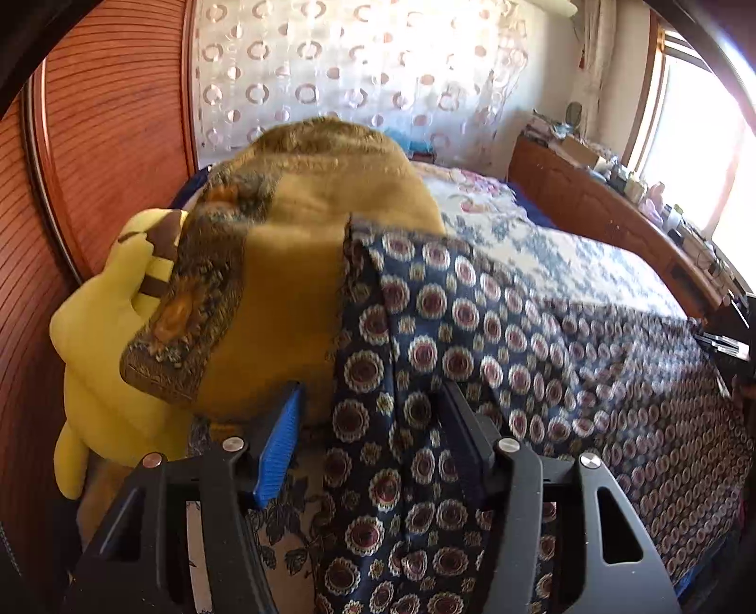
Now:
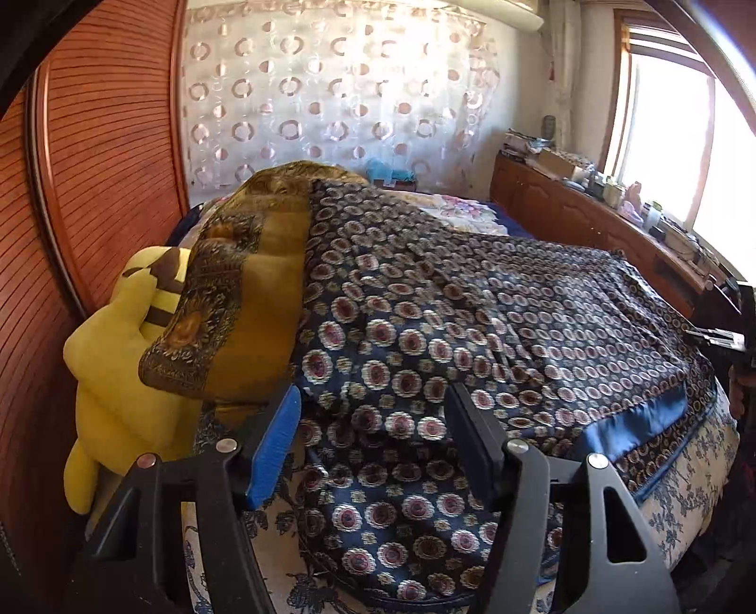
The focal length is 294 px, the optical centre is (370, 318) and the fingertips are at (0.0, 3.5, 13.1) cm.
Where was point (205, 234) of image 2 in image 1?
[204, 197]
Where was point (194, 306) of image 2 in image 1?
[186, 286]
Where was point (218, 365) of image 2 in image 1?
[212, 370]
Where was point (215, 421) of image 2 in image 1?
[208, 435]
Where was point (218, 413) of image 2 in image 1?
[210, 429]
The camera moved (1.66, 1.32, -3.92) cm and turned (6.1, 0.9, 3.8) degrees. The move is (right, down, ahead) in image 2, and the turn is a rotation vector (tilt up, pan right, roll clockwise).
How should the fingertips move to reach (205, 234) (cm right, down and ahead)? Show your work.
Same point in image 1: (204, 197)
Lens distortion: too large to triangulate
Depth by eye ≈ 22.1 cm
Right of the camera ≈ -14.6 cm
Down from the camera ≈ -7.4 cm
Offset = (right, down, depth) − fingertips = (-14.6, -7.4, 22.1) − (0.0, 3.5, 13.1) = (-14.6, -10.9, 9.0) cm
Between the fingers? no
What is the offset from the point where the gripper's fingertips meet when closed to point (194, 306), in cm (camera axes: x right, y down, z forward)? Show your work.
Same point in image 1: (186, 286)
Lens distortion: noticeable, but triangulation still works here
With the camera's turn undone = (186, 286) rotated by (-6.1, -0.9, -3.8) degrees = (180, 330)
Disparity in y = 330 − 306 = 24 px
Pixels from centre = 330 − 318 = 12 px
Depth = (focal length × move down − pixels from centre × move ahead) / disparity = (294 × 1.32 − 12 × (-3.92)) / 24 = (388.08 − (-47.04)) / 24 = 435.12 / 24 = 18.1 cm
Right of the camera ≈ -12.5 cm
Down from the camera ≈ -0.8 cm
Offset = (right, down, depth) − fingertips = (-12.5, -0.8, 18.1) − (0.0, 3.5, 13.1) = (-12.5, -4.3, 5.0) cm
Between the fingers? no
